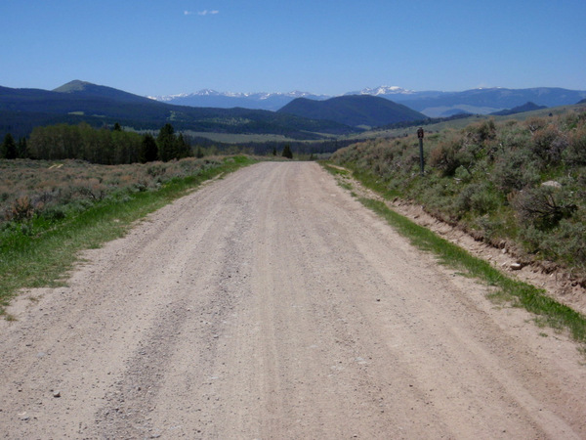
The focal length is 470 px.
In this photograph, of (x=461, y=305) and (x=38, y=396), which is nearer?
(x=38, y=396)

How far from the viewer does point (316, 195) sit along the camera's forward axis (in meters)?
16.8

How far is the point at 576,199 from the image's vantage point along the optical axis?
7.94 m

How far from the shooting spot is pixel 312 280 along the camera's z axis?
7.12 meters

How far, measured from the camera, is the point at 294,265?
7.91 metres

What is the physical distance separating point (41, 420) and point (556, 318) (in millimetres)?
5362

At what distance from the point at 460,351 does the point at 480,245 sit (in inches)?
188

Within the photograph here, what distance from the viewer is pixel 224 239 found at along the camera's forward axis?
986 cm

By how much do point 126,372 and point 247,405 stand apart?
1.29 meters

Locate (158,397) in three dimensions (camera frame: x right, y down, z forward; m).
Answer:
(-1.13, 1.49, 3.95)

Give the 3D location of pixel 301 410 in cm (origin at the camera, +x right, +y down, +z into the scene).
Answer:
(7, 153, 378)

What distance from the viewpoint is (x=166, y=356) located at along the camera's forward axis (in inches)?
184

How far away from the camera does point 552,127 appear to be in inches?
423

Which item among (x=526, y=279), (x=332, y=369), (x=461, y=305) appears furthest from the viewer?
(x=526, y=279)

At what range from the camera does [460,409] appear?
3.76 metres

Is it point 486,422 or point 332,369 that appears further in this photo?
point 332,369

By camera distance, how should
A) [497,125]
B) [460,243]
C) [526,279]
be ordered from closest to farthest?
1. [526,279]
2. [460,243]
3. [497,125]

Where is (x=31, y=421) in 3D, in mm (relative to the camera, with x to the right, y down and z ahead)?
(-1996, 1541, 3578)

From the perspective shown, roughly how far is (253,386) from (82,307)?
9.92 feet

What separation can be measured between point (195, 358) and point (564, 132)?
32.4ft

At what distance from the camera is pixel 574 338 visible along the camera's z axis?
493 cm

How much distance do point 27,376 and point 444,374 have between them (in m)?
3.79
